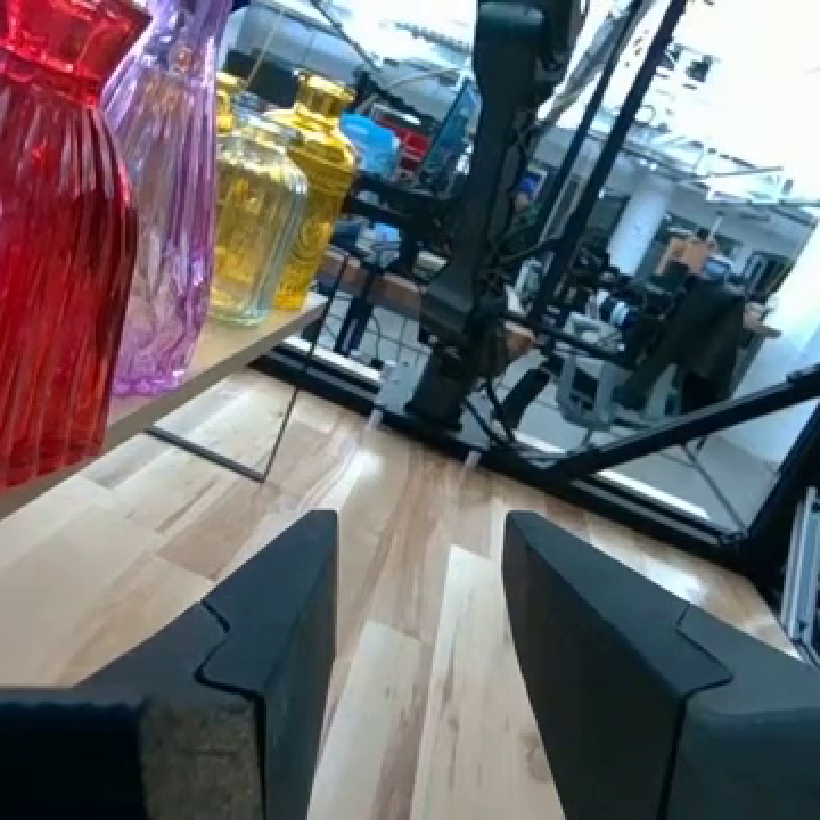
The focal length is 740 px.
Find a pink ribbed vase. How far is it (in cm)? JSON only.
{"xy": [160, 92], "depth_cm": 22.2}
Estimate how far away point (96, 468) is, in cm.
48.5
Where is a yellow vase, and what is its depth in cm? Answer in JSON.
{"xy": [322, 151], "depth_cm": 38.9}
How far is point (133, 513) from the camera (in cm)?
45.1
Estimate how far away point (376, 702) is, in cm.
37.4
